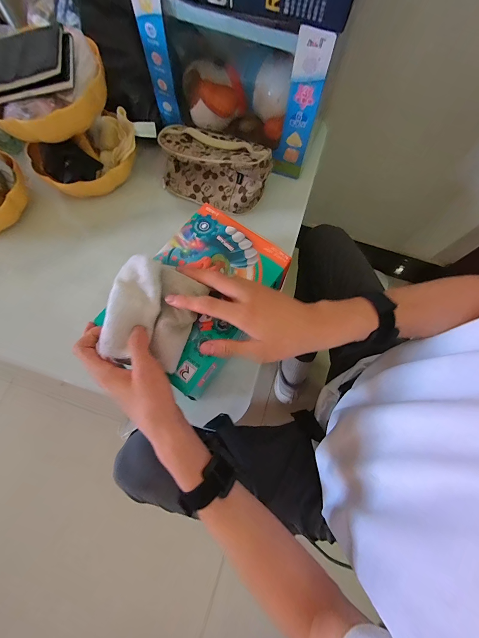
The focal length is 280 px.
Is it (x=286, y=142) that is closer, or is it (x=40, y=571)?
(x=286, y=142)

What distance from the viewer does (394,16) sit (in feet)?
1.715

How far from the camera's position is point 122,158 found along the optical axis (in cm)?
49.3

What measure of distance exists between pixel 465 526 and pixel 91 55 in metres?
0.666

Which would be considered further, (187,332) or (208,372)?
(208,372)

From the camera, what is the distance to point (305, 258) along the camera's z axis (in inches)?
25.29

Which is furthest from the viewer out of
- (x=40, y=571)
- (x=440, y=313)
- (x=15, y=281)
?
(x=40, y=571)

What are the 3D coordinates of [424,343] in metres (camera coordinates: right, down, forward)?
(0.233, 0.030, 0.348)

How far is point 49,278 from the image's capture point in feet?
1.631

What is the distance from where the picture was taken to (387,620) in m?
0.211

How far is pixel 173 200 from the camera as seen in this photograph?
542 millimetres

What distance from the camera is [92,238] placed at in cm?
52.3

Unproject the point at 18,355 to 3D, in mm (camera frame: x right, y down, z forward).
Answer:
(-351, 59, 438)

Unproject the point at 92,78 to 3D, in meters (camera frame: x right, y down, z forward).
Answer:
(-0.207, -0.340, 0.390)

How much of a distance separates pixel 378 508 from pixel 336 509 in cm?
9.1

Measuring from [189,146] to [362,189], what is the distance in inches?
26.63

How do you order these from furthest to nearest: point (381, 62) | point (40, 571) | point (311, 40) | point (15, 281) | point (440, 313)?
point (40, 571), point (381, 62), point (15, 281), point (311, 40), point (440, 313)

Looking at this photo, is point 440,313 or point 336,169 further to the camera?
point 336,169

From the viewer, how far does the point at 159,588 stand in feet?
3.616

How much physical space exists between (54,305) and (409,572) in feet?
1.842

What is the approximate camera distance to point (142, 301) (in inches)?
11.86

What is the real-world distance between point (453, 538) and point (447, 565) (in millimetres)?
17

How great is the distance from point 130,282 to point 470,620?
0.357 metres
